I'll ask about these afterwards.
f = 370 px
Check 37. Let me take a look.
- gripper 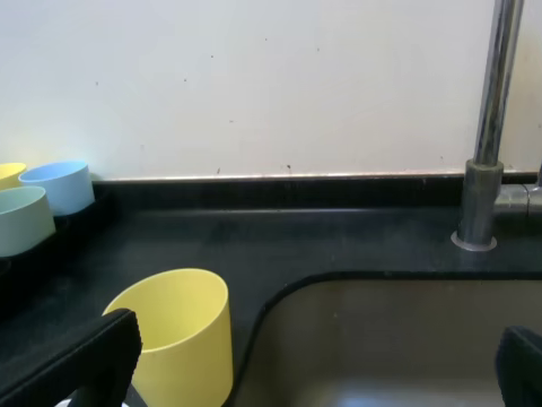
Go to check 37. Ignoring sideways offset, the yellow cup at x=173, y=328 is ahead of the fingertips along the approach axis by 5 inches.
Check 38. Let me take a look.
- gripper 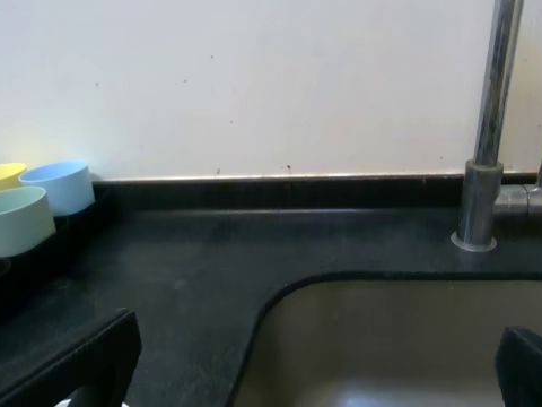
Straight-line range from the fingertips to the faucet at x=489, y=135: 13 inches.
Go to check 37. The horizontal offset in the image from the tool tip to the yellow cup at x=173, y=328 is 4 inches to the left.
